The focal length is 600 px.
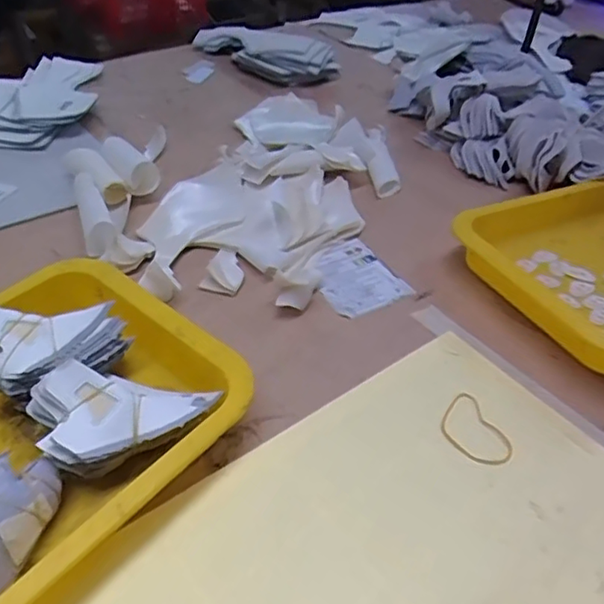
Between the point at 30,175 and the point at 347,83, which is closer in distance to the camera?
the point at 30,175

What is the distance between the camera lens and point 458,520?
364 millimetres

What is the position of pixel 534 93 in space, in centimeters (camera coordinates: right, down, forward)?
(27.0, -24.2, 70.0)

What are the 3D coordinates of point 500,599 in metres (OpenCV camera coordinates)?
(0.106, 0.158, 0.336)

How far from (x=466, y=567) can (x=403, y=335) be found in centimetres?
18.1

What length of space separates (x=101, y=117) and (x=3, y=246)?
262 millimetres

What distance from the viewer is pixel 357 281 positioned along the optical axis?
51.7cm

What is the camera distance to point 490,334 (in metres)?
0.487

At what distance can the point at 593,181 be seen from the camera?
1.980 feet

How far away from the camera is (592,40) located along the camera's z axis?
1017mm

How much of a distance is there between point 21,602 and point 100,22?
2.085 meters

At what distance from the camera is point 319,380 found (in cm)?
43.5

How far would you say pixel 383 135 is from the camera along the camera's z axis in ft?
2.290

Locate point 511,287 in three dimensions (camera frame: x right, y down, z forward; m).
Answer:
(0.162, -0.011, 0.474)

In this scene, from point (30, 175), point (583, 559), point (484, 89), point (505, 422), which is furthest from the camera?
point (484, 89)

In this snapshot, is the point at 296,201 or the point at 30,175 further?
the point at 30,175

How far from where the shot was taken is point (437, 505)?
0.369 m

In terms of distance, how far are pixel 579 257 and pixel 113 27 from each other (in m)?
1.870

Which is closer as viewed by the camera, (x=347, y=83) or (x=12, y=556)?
(x=12, y=556)

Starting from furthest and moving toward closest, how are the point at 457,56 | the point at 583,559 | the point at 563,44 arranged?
1. the point at 563,44
2. the point at 457,56
3. the point at 583,559

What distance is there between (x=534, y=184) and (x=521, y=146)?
0.140 ft

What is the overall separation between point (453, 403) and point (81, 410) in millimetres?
248

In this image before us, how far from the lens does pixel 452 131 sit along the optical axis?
2.234 feet
